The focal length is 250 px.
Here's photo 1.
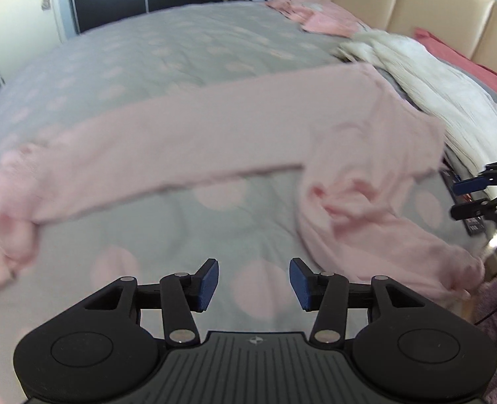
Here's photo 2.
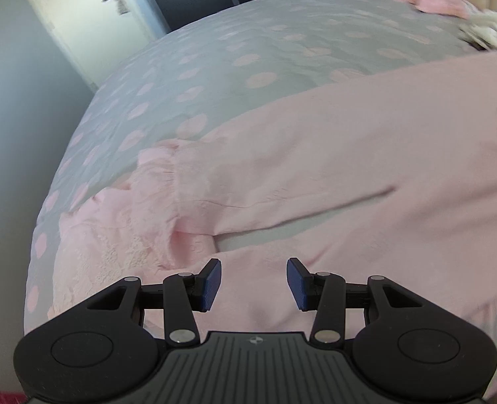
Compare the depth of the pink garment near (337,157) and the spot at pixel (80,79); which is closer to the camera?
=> the pink garment near (337,157)
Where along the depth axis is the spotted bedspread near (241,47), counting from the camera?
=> 66.1 cm
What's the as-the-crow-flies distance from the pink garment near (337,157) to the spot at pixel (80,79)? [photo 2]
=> 266.8 cm
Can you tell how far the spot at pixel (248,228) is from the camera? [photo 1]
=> 31.0 cm
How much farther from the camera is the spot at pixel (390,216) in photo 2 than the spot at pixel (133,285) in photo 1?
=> 17.2 cm
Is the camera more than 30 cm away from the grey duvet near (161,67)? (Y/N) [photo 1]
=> Y
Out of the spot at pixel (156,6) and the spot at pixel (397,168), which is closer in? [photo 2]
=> the spot at pixel (397,168)
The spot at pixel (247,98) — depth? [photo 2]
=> 47.6 cm
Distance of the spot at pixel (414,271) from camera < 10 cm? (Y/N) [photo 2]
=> N
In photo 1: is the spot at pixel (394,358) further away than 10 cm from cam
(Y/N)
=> N
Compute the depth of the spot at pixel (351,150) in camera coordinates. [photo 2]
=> 32.8 cm
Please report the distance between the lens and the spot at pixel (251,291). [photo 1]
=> 26.5 cm
